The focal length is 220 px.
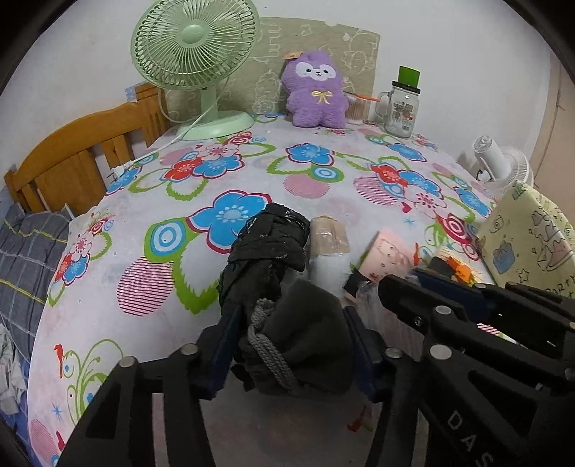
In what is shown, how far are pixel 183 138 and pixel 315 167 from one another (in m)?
0.29

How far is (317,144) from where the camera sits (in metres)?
0.34

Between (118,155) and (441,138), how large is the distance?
105.9 centimetres

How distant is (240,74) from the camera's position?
1.361 feet

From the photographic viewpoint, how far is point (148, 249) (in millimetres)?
175

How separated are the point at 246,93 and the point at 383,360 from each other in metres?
0.61

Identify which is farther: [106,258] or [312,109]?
[312,109]

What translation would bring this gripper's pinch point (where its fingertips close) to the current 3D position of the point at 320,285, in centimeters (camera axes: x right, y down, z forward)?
(2.0, -1.2, 1.1)

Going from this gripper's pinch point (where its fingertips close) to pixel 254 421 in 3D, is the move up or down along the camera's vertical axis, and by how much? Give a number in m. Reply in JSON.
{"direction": "down", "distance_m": 0.060}

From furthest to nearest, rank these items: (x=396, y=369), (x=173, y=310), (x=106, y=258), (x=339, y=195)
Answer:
(x=339, y=195)
(x=106, y=258)
(x=173, y=310)
(x=396, y=369)

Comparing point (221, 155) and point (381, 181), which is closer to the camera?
point (381, 181)

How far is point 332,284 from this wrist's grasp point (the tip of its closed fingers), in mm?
32

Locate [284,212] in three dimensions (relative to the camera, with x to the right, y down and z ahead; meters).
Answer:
(-0.004, -0.030, 0.167)

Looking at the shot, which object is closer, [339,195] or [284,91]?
[339,195]

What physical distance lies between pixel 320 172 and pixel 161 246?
21.0 centimetres

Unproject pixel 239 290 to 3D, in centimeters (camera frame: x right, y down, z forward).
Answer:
(-2.9, 2.2, 12.3)

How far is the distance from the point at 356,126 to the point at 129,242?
0.52 m

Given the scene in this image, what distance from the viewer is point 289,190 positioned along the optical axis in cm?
24.0

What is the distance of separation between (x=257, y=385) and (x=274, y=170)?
0.25 m

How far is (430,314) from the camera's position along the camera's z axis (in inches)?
2.96

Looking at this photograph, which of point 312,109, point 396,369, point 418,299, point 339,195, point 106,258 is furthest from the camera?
point 312,109

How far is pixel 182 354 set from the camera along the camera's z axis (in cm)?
7.0

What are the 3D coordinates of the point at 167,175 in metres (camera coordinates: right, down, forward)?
(-0.176, -0.109, 0.269)

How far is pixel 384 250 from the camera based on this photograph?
17.0cm

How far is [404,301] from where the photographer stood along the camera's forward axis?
9.2 centimetres

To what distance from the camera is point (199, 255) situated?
174mm

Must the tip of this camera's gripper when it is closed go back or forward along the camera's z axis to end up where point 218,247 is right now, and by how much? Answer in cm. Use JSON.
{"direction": "forward", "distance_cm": 5.0}
